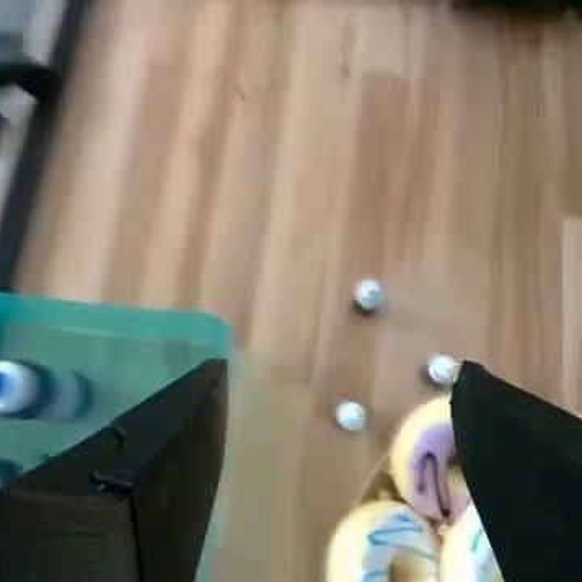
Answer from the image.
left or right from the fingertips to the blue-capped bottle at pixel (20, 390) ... left
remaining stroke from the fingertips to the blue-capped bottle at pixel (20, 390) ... 6in
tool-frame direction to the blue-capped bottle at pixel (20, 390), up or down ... down
